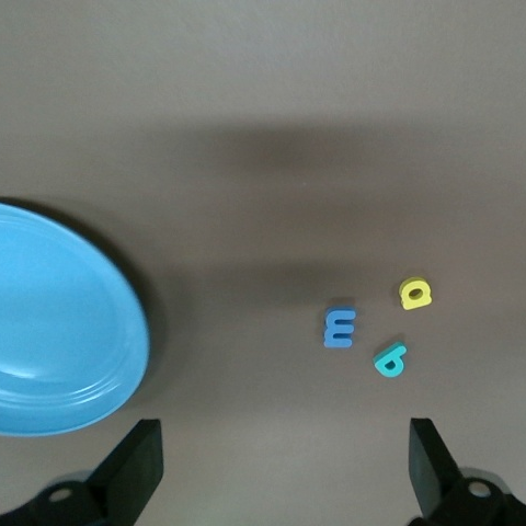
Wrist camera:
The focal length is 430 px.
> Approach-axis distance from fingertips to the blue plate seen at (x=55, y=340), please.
approximately 6.4 in
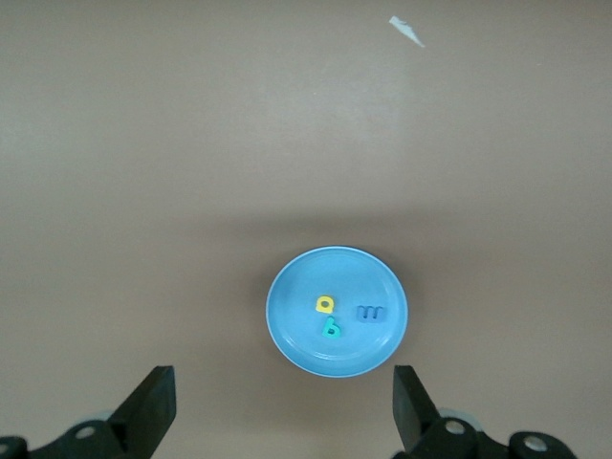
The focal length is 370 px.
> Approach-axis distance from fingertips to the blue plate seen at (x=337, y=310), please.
approximately 14.5 in
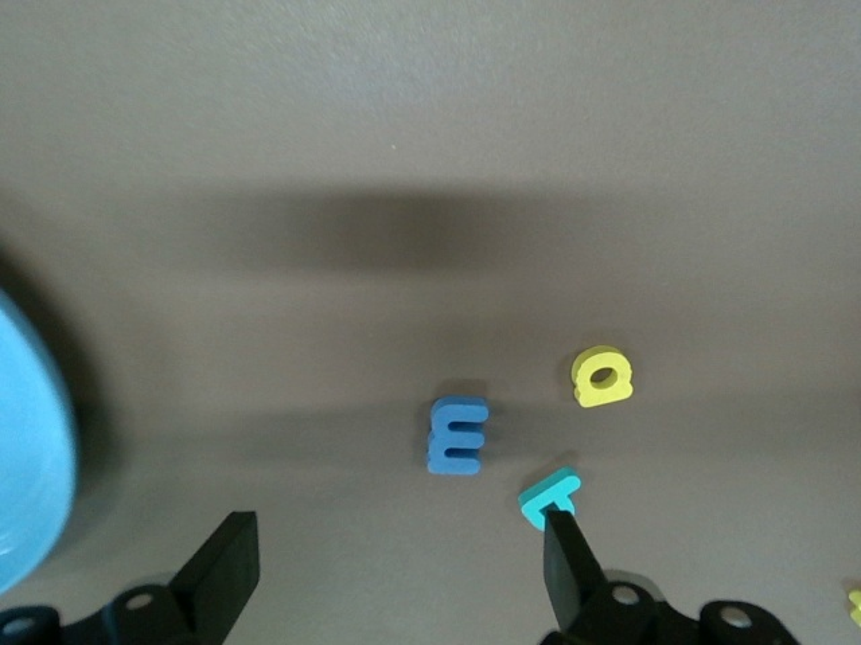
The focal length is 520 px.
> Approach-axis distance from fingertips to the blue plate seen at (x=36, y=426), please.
approximately 1.6 in
